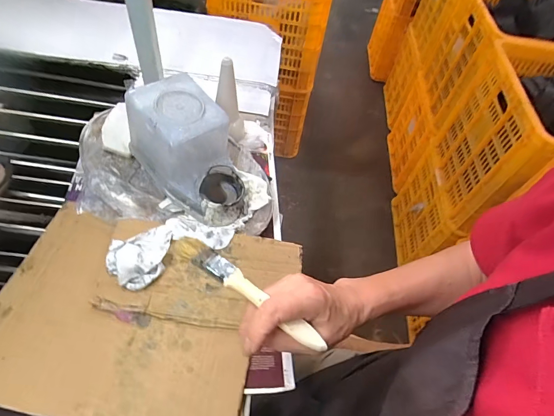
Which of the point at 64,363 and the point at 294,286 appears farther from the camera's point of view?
the point at 64,363

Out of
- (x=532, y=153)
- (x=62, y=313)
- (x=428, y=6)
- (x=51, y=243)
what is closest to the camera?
(x=62, y=313)

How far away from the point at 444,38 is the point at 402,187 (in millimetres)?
571

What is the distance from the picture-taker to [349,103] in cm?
171.9

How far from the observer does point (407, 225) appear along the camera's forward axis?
1328 mm

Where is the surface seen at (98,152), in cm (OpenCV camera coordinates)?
(-28.3, -8.8, 53.3)

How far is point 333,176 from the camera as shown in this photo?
1578mm

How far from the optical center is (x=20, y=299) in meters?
0.410

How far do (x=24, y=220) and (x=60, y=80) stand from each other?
0.343 meters

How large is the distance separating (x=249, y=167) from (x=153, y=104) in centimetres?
17.5

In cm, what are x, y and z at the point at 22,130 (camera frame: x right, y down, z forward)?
(-50.4, -15.3, 66.1)

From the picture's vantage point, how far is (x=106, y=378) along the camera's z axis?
37.2 cm

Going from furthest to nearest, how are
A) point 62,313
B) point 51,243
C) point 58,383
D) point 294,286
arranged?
point 51,243 → point 62,313 → point 58,383 → point 294,286

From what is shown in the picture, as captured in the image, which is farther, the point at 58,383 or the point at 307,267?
the point at 307,267

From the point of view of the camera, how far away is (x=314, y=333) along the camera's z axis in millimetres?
300

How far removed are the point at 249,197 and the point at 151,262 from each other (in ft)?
0.567

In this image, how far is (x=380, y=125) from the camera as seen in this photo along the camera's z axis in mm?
1753

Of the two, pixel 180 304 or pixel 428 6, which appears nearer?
pixel 180 304

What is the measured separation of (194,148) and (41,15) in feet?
2.191

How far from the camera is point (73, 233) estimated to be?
1.559 ft

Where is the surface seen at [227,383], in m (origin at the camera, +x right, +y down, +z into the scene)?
(-0.056, 0.199, 0.388)

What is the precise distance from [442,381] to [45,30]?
3.432ft

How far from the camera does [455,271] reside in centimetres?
39.8
